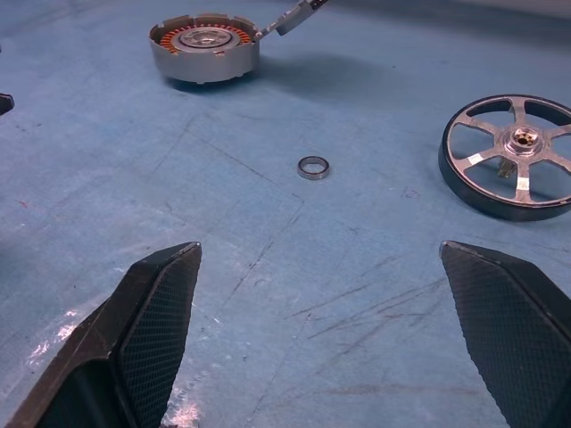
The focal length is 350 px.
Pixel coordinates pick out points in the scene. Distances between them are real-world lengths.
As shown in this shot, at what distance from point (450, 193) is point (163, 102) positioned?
0.24m

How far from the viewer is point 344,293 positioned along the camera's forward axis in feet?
0.58

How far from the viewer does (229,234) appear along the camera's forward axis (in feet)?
0.67

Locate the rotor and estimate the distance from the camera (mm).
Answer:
[516,157], 211 mm

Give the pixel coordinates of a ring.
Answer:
[312,166]

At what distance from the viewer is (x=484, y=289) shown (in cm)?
8.2

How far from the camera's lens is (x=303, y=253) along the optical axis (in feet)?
0.64

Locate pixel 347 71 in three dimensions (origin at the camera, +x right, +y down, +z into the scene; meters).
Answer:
(0.064, -0.141, 0.344)

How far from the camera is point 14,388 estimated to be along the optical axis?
0.15m

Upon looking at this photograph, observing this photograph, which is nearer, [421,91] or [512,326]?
[512,326]

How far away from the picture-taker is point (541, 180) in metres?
0.23

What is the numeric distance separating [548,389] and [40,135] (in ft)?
1.07

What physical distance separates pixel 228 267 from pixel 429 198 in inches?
5.25

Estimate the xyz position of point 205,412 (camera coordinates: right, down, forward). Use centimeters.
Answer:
(-3.1, 8.0, 14.1)

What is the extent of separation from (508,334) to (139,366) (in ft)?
0.25

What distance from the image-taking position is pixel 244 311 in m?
0.17

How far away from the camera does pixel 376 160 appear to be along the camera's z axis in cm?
25.0

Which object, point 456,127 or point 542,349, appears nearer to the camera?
point 542,349

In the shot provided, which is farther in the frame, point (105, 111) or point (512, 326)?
point (105, 111)
